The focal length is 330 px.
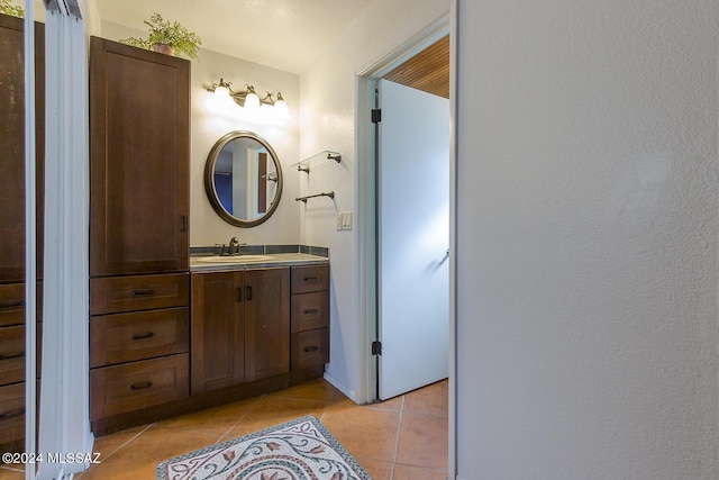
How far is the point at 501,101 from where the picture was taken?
47.4 inches

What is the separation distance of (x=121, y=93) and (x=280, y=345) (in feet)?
5.57

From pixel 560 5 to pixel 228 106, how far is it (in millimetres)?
2230

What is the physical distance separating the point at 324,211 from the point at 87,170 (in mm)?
1381

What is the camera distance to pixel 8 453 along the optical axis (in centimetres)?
117

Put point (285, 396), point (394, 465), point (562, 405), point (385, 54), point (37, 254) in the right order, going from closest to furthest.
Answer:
point (562, 405), point (37, 254), point (394, 465), point (385, 54), point (285, 396)

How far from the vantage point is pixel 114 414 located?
170 cm

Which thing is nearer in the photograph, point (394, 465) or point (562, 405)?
point (562, 405)

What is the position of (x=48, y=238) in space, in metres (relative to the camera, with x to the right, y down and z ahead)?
(-1.25, 0.00, 1.33)

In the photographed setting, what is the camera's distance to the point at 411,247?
2.22m

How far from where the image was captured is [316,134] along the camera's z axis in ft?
8.43

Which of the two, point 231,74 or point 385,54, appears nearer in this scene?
point 385,54

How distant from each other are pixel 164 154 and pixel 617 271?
82.4 inches

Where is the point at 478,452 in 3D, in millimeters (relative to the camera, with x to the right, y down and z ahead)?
(469, 840, 1306)

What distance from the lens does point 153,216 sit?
5.92ft

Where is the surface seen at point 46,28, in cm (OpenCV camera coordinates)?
(-123, -83, 130)

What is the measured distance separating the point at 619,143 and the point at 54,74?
2.05m

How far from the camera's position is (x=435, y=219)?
2.33 m

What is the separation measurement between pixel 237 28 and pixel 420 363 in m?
2.57

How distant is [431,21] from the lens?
1512mm

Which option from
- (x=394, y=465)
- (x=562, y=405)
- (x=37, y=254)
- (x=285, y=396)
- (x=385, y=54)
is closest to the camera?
(x=562, y=405)

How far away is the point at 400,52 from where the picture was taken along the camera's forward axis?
5.76ft
